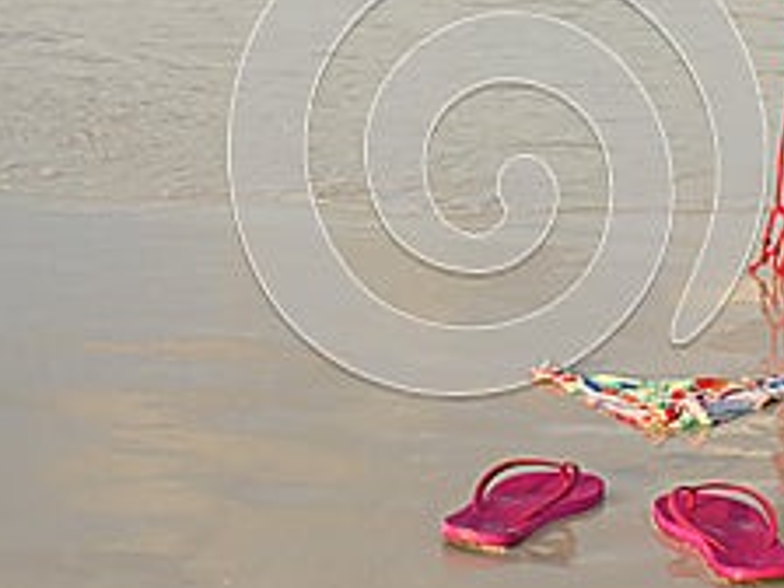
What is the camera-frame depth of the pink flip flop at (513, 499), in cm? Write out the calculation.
Edges: (445, 545), (593, 472)
Physical size across the view ~ 25.6 cm
Apparent size = sqrt((593 - 445)**2 + (545 - 472)**2) = 165 px
Focal length ~ 2090 px
Distance from the camera = focal length * physical size / apparent size = 2090 * 25.6 / 165 = 324.3 cm
